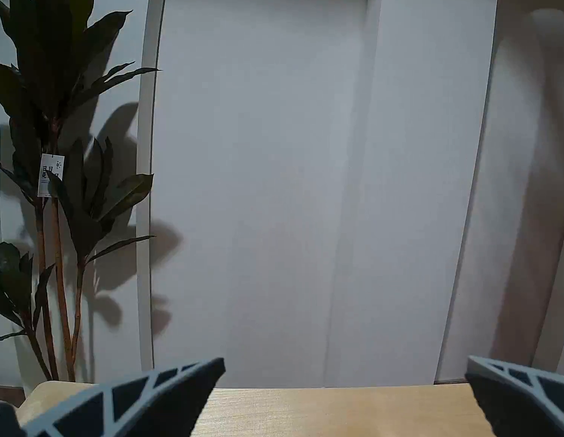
Input: Which of the surface at column 225, row 420 and the surface at column 368, row 135 is at the greater distance from the camera?
A: the surface at column 368, row 135
B: the surface at column 225, row 420
Output: A: the surface at column 368, row 135
Input: Depth of the surface at column 461, row 288 from the viewer?
A: 8 ft
B: 12 ft
C: 6 ft
Output: C: 6 ft
Input: Is the surface at column 428, row 104 in excess of 3 ft from the lens?
A: Yes
B: No
Output: A: Yes
Input: distance the surface at column 461, row 288 and the surface at column 320, row 160
A: 3 ft
B: 2 ft
Output: A: 3 ft
Input: Tell me how far into the scene the surface at column 92, row 374 sits, measured from the camera.
A: 2 ft
B: 5 ft
Output: B: 5 ft
Input: Estimate depth: the surface at column 152, row 338.
A: 5 ft
B: 4 ft
Output: A: 5 ft
Input: Distance of the surface at column 320, row 160 from the lens?
A: 5 ft
B: 10 ft
Output: A: 5 ft
